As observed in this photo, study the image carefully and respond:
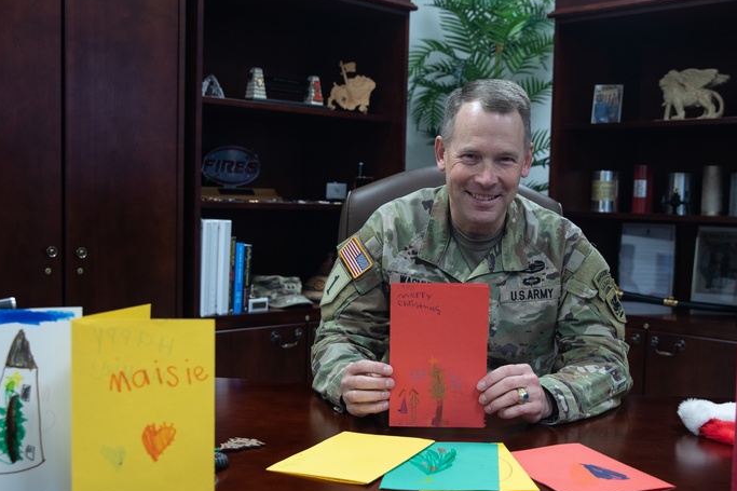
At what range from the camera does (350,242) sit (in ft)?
5.87

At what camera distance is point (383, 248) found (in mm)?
1772

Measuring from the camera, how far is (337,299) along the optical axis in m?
1.73

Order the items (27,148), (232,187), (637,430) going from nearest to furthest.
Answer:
1. (637,430)
2. (27,148)
3. (232,187)

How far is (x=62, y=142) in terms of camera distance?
257 cm

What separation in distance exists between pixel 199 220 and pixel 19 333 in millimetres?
1891

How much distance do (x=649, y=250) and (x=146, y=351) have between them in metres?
2.83

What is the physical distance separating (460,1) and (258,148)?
1084mm

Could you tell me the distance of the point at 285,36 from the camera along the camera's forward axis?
3.56 m

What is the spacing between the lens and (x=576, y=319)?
169 centimetres

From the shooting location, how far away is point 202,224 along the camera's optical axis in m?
2.87

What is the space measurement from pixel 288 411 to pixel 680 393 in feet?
6.39

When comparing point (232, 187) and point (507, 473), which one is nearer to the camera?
point (507, 473)

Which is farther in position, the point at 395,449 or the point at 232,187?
the point at 232,187

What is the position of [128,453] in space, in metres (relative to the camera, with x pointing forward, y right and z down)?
(0.94, -0.26, 0.23)

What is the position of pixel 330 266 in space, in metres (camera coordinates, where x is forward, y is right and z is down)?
(3.33, -0.15, 0.08)

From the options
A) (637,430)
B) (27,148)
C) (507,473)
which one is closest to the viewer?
(507,473)

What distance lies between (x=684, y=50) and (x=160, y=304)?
7.51 feet

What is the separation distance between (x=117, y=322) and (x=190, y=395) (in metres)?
0.11

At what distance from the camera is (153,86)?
2.73 m

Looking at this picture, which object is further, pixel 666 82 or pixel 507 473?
pixel 666 82

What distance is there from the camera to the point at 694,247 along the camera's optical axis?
10.9 feet

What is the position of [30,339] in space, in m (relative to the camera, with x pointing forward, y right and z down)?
(0.96, -0.37, 0.10)
